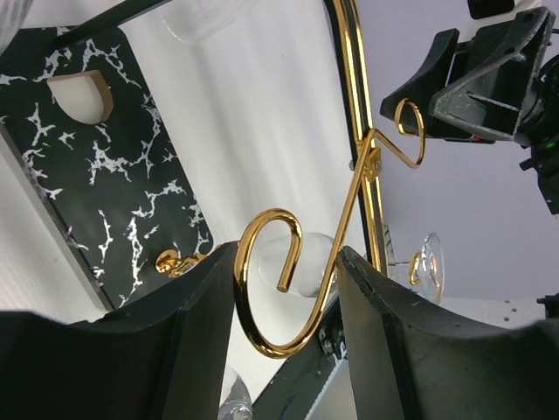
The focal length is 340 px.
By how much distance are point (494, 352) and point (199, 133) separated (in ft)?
1.408

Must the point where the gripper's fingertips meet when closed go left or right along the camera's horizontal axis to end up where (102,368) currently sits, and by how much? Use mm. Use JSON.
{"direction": "left", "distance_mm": 28}

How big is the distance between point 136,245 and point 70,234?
0.204ft

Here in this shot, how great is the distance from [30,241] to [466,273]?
2.901ft

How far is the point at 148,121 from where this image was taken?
35.7 centimetres

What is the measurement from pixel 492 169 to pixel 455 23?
30.3 cm

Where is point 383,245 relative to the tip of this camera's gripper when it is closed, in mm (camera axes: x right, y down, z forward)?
(61, 3, 65)

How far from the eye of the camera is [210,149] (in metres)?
0.445

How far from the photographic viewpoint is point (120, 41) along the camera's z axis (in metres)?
0.337

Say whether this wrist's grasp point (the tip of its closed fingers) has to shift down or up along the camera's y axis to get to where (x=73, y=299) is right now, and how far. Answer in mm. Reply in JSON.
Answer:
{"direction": "down", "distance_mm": 62}

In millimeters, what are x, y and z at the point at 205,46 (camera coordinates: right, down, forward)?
(-103, -216, 448)

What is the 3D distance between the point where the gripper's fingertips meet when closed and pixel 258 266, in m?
0.367

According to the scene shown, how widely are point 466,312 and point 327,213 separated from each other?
467 mm

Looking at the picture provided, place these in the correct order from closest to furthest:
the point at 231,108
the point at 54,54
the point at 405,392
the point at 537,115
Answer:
the point at 405,392 → the point at 54,54 → the point at 537,115 → the point at 231,108

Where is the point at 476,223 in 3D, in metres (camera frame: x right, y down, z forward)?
(0.444, 0.030, 0.781)

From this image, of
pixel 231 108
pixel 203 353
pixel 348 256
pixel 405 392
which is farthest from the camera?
pixel 231 108

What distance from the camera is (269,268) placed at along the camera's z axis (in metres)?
0.527

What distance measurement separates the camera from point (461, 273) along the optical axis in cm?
85.3

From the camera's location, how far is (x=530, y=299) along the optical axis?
78.6cm

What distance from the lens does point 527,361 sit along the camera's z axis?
36 millimetres

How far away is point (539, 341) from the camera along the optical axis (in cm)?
3.4

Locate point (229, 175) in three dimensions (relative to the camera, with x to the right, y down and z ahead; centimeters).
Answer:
(-7.5, -4.8, 47.0)

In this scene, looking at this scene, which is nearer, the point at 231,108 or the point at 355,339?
the point at 355,339

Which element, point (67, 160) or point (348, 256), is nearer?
point (348, 256)

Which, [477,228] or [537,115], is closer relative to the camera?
[537,115]

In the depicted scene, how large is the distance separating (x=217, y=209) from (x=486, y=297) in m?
0.742

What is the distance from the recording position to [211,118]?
45.0 cm
